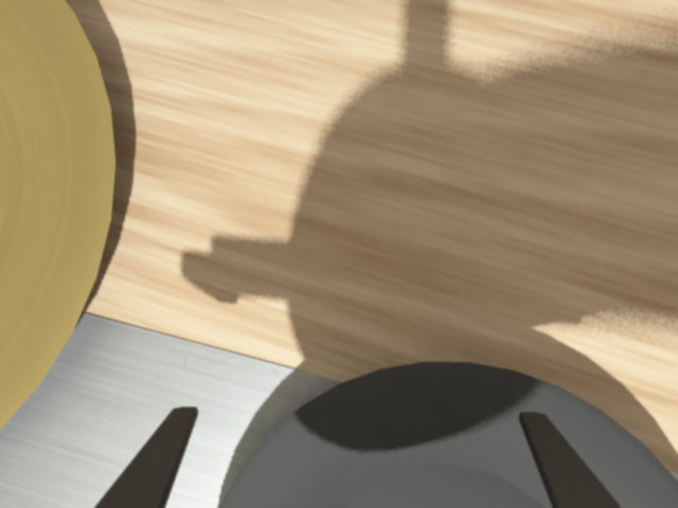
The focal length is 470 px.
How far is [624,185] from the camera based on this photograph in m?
0.170

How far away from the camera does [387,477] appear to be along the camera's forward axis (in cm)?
16.3

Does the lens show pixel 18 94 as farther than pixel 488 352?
Yes

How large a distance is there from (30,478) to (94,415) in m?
0.035

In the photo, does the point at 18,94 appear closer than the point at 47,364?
No

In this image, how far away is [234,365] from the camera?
6.97 inches

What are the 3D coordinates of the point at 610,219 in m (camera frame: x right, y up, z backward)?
(0.099, 0.013, -0.169)

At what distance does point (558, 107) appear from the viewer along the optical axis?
0.176 meters

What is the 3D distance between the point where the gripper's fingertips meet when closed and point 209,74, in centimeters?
14.6

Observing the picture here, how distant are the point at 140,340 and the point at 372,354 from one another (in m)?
0.090

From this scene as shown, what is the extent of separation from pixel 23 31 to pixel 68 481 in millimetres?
179

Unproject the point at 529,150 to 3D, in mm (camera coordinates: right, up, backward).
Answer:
(72, 39, -175)

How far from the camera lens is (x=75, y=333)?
0.607 ft

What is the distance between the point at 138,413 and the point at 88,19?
16.7 cm

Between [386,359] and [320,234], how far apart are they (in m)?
0.053

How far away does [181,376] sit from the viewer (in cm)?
17.9

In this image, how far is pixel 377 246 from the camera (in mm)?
177

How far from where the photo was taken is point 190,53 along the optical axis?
19.4 cm

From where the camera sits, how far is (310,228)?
0.593ft

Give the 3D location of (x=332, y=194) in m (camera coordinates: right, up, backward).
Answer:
(-0.003, 0.023, -0.181)

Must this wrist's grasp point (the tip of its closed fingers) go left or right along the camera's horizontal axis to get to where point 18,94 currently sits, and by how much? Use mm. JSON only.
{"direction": "left", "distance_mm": 136}

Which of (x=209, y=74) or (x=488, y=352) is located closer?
(x=488, y=352)

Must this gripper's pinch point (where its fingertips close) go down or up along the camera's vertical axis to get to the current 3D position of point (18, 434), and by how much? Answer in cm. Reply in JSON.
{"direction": "down", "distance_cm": 2.4}

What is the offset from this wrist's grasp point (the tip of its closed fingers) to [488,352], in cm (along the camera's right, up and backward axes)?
(4.9, 1.1, -3.1)

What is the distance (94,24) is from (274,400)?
0.577ft
